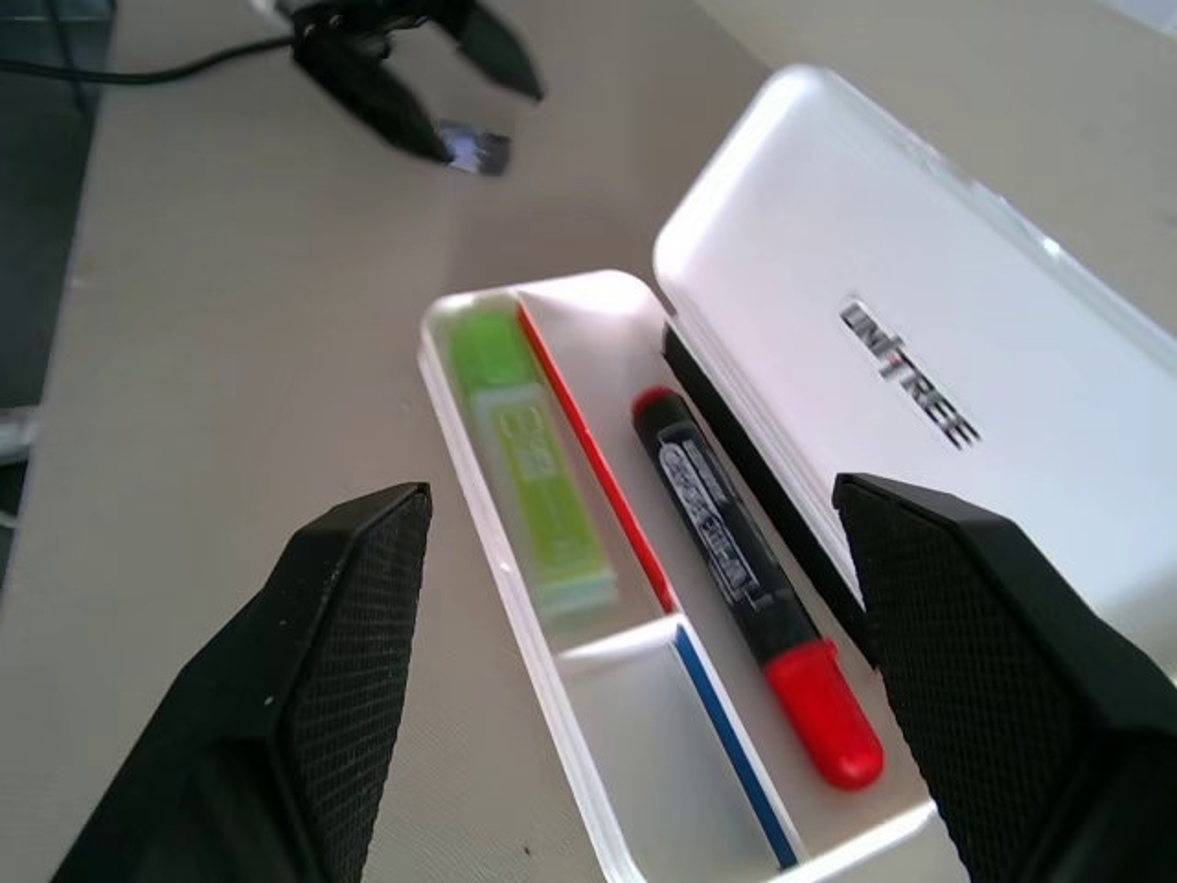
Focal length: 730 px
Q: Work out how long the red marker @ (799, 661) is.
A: 12.6 cm
